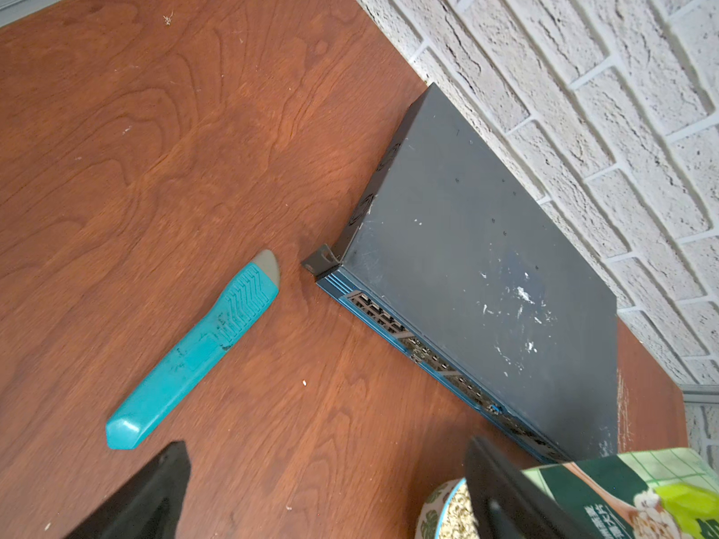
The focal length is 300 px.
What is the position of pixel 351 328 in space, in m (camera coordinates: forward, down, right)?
(0.288, 0.053, -0.010)

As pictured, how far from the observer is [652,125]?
43.5cm

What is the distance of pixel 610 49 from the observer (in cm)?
39.9

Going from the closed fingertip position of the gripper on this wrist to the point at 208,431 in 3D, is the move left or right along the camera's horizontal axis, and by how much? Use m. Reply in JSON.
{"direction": "left", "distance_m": 0.098}

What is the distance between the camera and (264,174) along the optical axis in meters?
0.277

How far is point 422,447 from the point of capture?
11.82 inches

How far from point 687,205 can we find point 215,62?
2.101ft

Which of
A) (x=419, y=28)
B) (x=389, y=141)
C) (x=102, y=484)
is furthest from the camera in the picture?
(x=419, y=28)

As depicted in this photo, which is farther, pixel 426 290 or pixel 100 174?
pixel 426 290

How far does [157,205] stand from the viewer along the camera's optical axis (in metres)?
0.219

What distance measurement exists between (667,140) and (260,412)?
58.0 cm

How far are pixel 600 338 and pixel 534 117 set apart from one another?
0.310 metres

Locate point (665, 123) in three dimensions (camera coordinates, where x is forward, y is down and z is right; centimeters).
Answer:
(42.9, -17.2, 38.2)

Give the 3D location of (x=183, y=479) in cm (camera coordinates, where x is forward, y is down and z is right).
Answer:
(8.4, 5.9, -5.3)

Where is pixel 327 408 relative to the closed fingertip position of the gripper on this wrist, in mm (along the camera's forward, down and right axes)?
(162, 59, -19)

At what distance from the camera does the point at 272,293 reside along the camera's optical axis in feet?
0.782

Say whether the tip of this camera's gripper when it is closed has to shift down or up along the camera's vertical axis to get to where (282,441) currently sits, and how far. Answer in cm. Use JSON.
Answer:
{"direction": "down", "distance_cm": 7.3}

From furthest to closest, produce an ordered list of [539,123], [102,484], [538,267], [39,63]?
[539,123] → [538,267] → [39,63] → [102,484]

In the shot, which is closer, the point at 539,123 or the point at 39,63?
the point at 39,63

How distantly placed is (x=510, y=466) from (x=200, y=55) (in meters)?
0.354

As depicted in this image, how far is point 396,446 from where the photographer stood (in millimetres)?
284

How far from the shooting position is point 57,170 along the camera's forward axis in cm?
18.9

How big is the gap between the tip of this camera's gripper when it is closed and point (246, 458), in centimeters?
15.9

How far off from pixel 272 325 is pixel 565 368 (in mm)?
359

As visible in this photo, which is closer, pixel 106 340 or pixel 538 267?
pixel 106 340

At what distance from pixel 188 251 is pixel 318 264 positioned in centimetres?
10.5

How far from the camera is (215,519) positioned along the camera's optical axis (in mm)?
191
